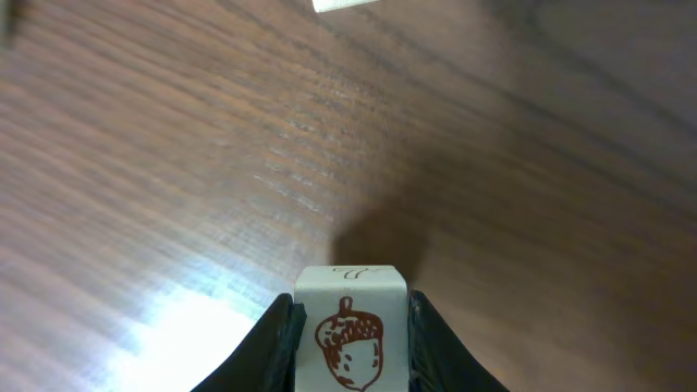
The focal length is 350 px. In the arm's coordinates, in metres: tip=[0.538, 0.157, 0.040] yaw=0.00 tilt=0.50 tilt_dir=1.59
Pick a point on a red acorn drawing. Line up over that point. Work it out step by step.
Red acorn drawing: pixel (350, 332)
Going straight down, the gripper lands at: (344, 324)
Gap right in the image ≈ 0.002 m
Gap up in the image ≈ -0.001 m
Image right, in the arm's axes = (cos(yaw), sin(yaw)) = (cos(0.00), sin(0.00)) = (1.000, 0.000)
Image up, in the arm's axes = (-sin(yaw), cos(yaw)) = (0.000, 1.000)
Move = gap right × image right + gap up × image up = 0.002 × (1.000, 0.000) + (-0.001) × (0.000, 1.000) = (0.002, -0.001) m
Goal = tip + move = (0.538, 0.157) + (0.002, -0.001) = (0.540, 0.156) m
Distance to move = √(0.002² + (-0.001)²) = 0.002 m
Lined up before moving (within 0.02 m)? 0.002 < 0.02, so yes
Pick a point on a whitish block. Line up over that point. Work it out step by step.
Whitish block: pixel (352, 358)
Going straight down, the gripper lands at: (344, 324)
Gap right in the image ≈ 0.002 m
Gap up in the image ≈ -0.008 m
Image right, in the arm's axes = (cos(yaw), sin(yaw)) = (cos(0.00), sin(0.00)) = (1.000, 0.000)
Image up, in the arm's axes = (-sin(yaw), cos(yaw)) = (0.000, 1.000)
Move = gap right × image right + gap up × image up = 0.002 × (1.000, 0.000) + (-0.008) × (0.000, 1.000) = (0.002, -0.008) m
Goal = tip + move = (0.538, 0.157) + (0.002, -0.008) = (0.540, 0.149) m
Distance to move = √(0.002² + (-0.008)²) = 0.008 m
Lined up before moving (within 0.02 m)? 0.008 < 0.02, so yes
